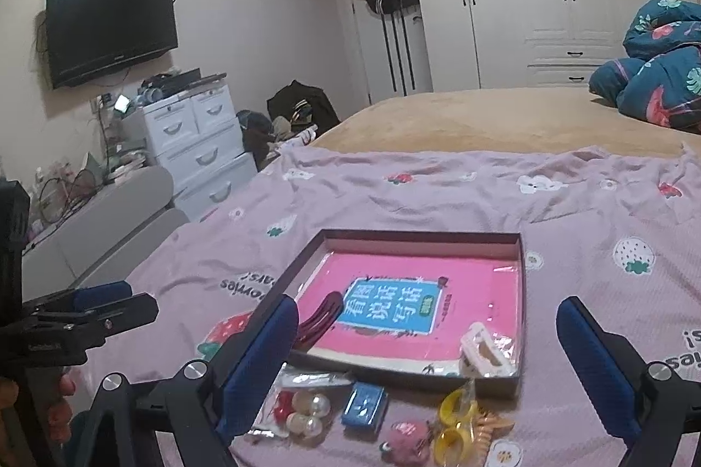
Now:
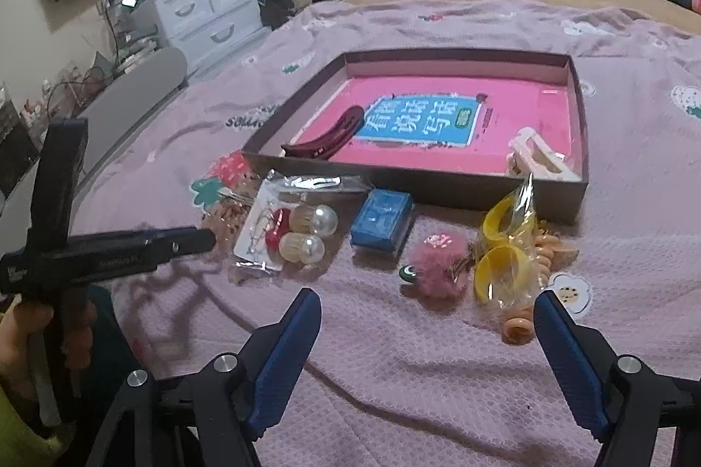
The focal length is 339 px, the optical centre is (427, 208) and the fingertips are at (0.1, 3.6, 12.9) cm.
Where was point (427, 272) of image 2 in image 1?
[399, 450]
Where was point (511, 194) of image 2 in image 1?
[460, 388]
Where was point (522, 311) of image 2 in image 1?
out of view
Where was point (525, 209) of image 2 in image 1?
[470, 401]
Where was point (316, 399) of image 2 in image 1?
out of view
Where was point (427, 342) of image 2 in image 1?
out of view
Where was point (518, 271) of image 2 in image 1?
[463, 448]
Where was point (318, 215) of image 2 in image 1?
[316, 402]
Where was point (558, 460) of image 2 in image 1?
out of view
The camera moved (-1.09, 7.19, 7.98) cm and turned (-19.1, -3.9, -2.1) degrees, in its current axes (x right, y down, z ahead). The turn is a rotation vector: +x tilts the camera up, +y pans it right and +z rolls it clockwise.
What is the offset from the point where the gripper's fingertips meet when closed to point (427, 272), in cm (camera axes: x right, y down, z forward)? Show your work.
Same point in image 1: (399, 450)
Lens distortion: too large to triangulate
Depth by eye ≈ 18.8 cm
Right of the camera = (x − centre x) × depth ÷ focal length = (427 − 427) × 18.8 ÷ 339 = 0.0 cm
Down from the camera = (y − centre y) × depth ÷ focal length = (272 − 208) × 18.8 ÷ 339 = 3.5 cm
Offset = (right, down, depth) − fingertips = (0.0, 3.5, 18.8) − (0.1, 3.6, 12.9) = (-0.1, -0.1, 5.9) cm
Would the fingertips close on that exact spot? no
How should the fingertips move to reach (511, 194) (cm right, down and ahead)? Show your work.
Same point in image 1: (460, 388)
Lens distortion: too large to triangulate
Depth by eye ≈ 21.9 cm
Right of the camera ≈ 5.6 cm
Down from the camera ≈ -0.9 cm
Offset = (right, down, depth) − fingertips = (5.6, -0.9, 21.9) − (0.1, 3.6, 12.9) = (5.5, -4.5, 9.0) cm
Would the fingertips close on that exact spot? no
